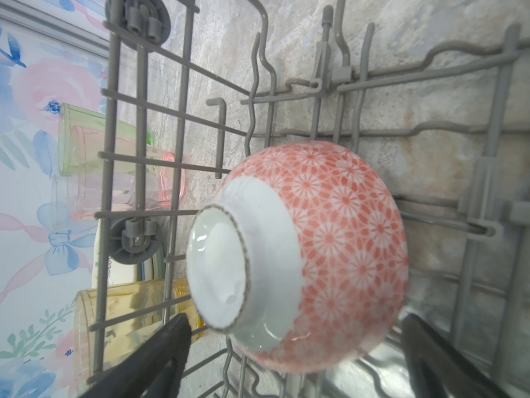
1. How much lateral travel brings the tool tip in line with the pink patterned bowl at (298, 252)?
right by 0.2 centimeters
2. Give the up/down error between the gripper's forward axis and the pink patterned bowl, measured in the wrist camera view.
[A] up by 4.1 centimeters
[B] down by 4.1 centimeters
A
